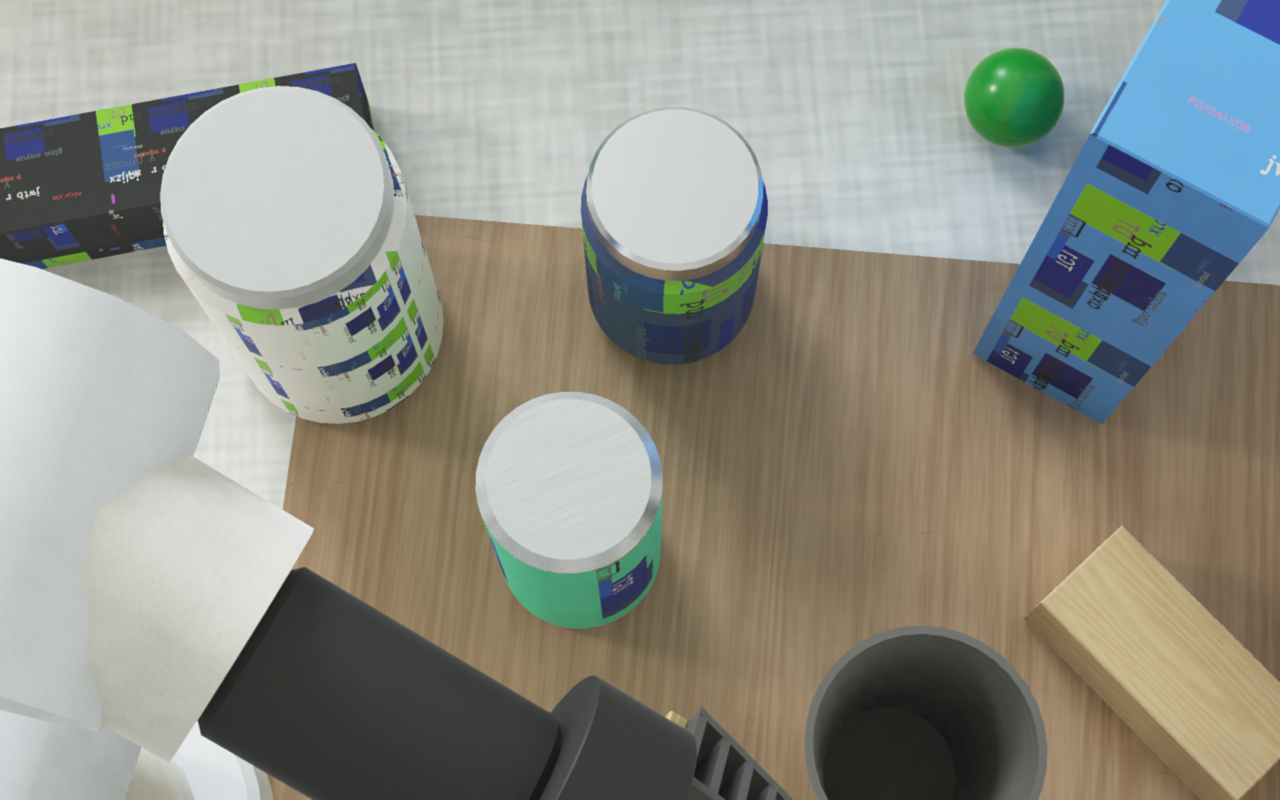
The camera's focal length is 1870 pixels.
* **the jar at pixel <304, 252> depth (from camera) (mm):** 647
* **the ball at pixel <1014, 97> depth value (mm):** 785
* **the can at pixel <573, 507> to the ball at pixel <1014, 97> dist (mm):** 279
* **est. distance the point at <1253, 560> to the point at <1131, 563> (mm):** 70
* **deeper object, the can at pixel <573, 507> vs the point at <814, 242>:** point at <814, 242>
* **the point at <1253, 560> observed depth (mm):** 769
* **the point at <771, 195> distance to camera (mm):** 817
